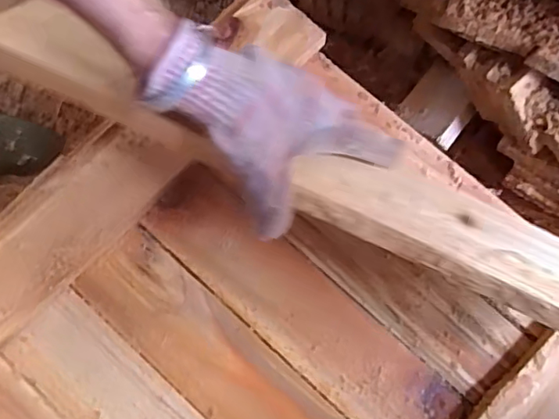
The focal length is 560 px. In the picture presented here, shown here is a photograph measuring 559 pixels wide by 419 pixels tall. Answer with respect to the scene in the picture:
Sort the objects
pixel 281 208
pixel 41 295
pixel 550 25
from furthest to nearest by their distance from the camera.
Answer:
pixel 41 295
pixel 550 25
pixel 281 208

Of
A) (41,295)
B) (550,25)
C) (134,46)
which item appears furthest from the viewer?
(41,295)

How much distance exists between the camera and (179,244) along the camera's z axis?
18.42 inches

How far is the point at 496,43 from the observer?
16.83 inches

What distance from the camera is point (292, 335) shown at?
0.455 metres

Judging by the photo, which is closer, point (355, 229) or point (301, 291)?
point (355, 229)

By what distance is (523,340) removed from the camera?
17.80 inches

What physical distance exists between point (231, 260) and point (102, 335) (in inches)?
4.67

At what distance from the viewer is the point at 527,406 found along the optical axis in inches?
16.70

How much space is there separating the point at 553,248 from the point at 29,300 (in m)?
0.391

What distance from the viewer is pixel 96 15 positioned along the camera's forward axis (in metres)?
0.307

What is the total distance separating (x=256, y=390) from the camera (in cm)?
44.8

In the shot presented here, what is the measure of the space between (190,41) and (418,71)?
1.283ft

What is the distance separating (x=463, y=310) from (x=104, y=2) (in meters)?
0.349

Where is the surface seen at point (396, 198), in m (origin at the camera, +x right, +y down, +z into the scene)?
(0.079, -0.007, 0.373)

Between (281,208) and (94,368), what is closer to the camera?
(281,208)

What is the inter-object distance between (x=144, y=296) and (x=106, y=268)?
0.039m

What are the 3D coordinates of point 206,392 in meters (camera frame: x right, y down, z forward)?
(-0.058, 0.145, 0.448)

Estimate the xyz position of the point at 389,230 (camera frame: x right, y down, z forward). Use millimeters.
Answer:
(70, 13, 355)

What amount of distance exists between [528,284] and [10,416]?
39.8 cm

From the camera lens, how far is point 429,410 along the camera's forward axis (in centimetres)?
44.3

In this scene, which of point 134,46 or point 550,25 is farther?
point 550,25

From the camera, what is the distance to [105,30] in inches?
12.25
